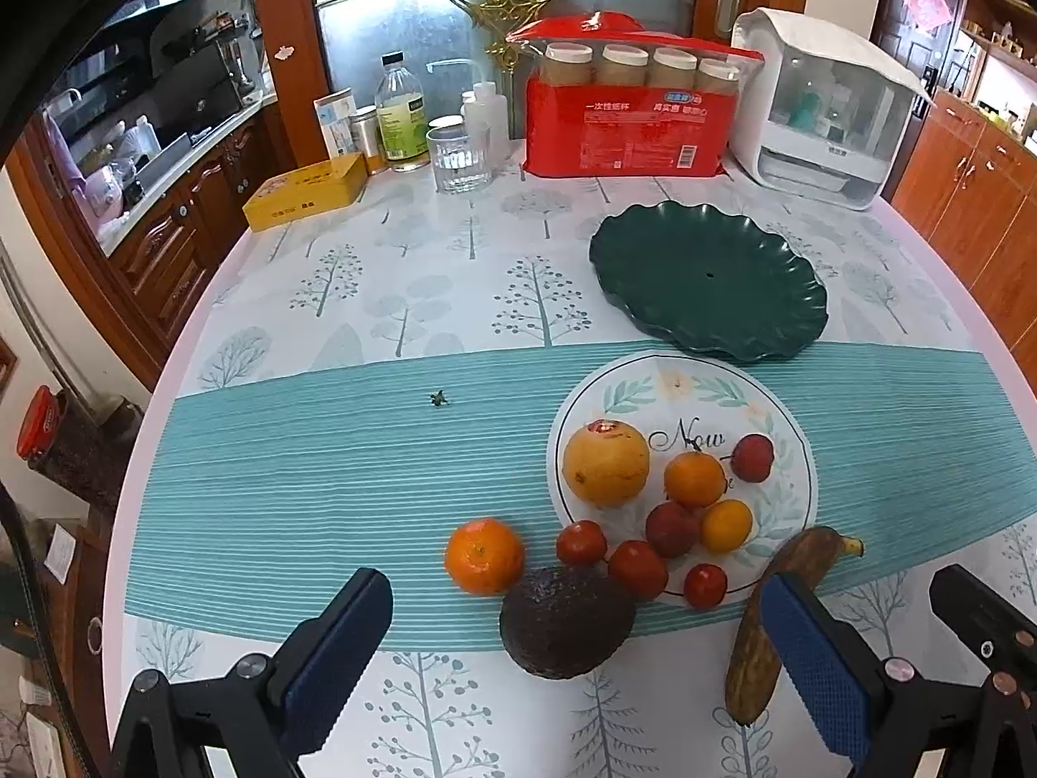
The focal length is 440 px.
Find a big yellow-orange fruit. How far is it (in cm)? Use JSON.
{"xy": [607, 456], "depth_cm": 25.1}
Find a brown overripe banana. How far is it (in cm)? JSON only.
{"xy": [810, 553], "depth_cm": 24.1}
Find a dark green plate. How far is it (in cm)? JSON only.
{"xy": [699, 278], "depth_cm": 40.1}
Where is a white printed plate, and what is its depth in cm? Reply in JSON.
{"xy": [675, 398], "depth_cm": 33.5}
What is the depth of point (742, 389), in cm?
34.3
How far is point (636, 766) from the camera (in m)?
0.20
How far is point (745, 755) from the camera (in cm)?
20.6
